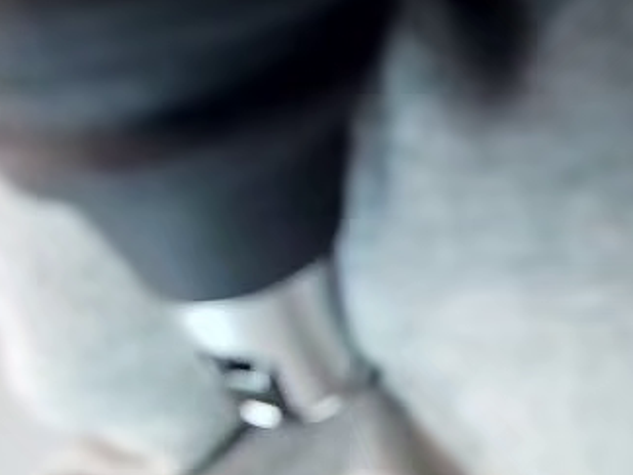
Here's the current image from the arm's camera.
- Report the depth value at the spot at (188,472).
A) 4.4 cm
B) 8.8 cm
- B
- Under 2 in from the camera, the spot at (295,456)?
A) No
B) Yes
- A
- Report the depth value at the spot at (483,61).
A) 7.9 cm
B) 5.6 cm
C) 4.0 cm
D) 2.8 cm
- B
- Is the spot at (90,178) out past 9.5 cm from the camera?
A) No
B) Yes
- A
